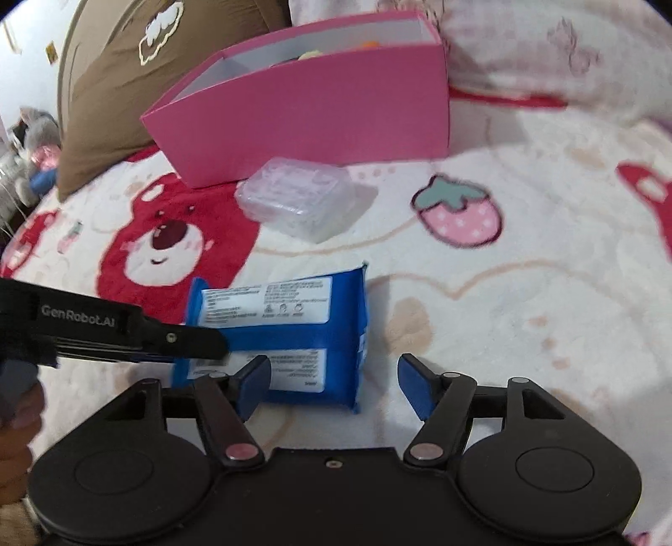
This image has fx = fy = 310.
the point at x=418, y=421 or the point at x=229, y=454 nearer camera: point at x=229, y=454
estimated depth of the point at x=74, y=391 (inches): 8
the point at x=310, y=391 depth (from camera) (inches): 6
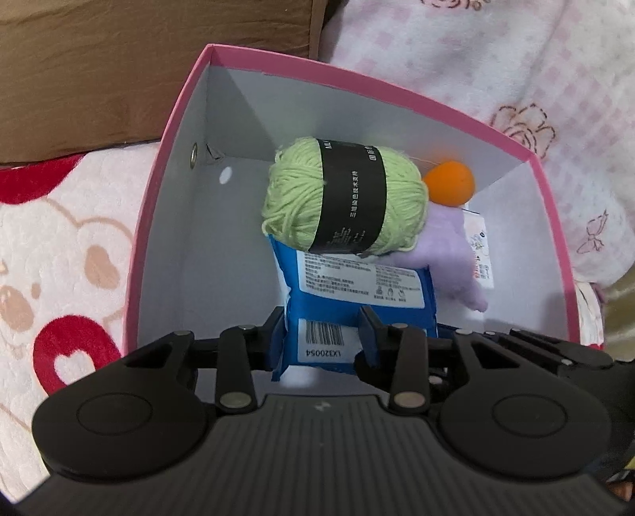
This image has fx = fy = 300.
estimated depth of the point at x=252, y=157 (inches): 9
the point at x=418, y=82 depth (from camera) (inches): 8
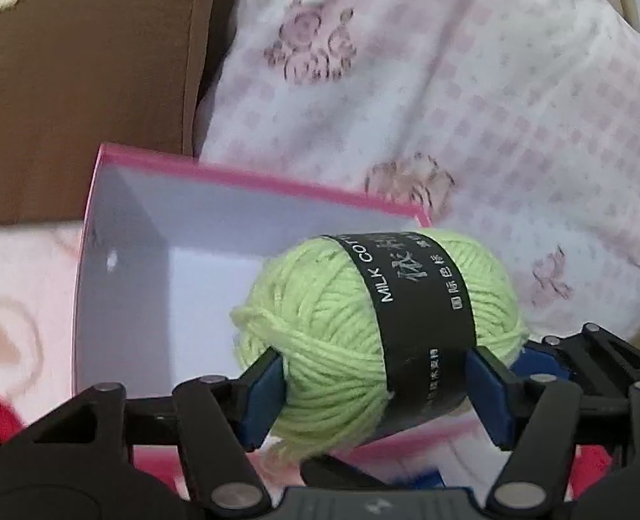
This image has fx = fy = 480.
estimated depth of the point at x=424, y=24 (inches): 14
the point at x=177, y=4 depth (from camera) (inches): 12
